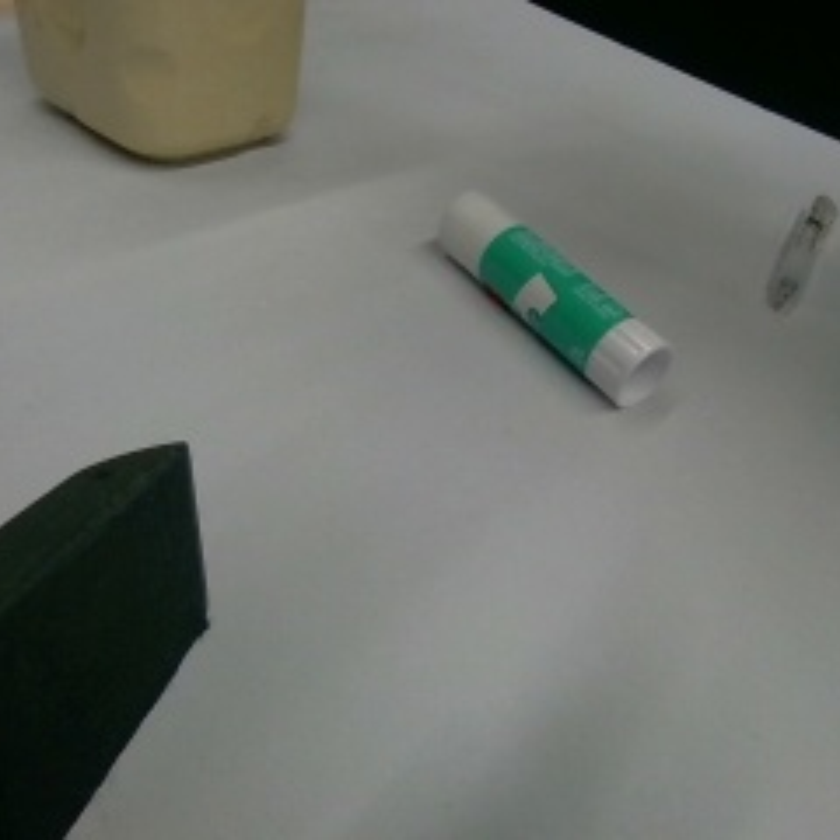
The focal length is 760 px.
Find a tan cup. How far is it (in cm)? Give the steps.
Pixel: (162, 71)
Edge pixels: (33, 82), (299, 82)
Span in pixels = 299 − 33 = 266 px
Real span ≈ 9.8 cm
Distance from the camera = focal length × real span / span in pixels = 760 × 9.8 / 266 = 28.0 cm
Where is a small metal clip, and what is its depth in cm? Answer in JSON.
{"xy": [803, 257], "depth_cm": 37.1}
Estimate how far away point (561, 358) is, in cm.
25.9
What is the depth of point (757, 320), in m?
0.315
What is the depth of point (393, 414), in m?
0.218
